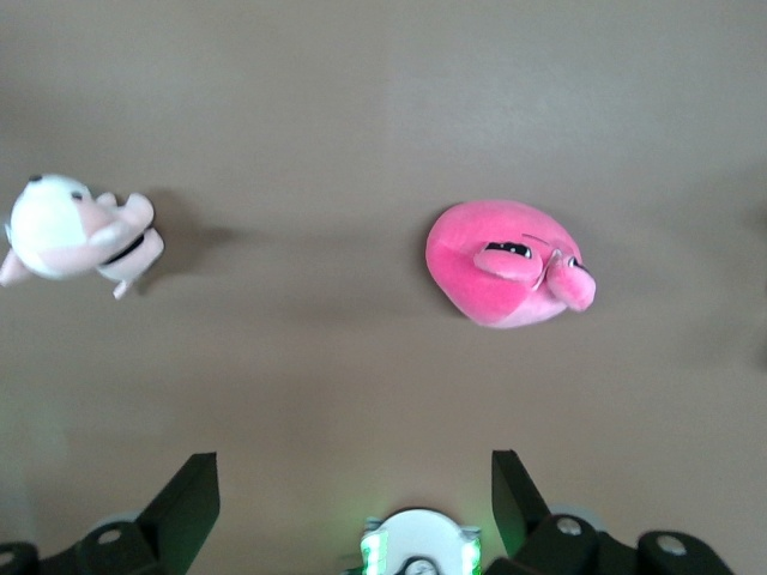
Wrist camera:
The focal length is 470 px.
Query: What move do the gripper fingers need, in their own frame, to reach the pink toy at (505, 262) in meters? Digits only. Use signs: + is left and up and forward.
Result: (-0.125, 0.053, 0.280)
